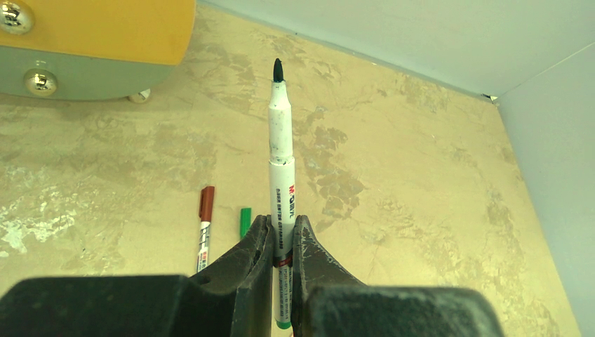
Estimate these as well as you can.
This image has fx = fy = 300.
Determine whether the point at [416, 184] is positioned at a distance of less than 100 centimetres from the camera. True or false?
true

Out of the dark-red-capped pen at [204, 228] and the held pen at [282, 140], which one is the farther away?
the dark-red-capped pen

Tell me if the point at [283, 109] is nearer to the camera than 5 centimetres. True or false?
false

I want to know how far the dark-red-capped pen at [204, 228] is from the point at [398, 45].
51.8 centimetres

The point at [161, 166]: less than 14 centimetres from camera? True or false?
false

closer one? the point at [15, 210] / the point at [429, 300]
the point at [429, 300]

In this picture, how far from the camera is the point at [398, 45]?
60.7 centimetres

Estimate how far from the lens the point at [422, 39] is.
59.7 centimetres

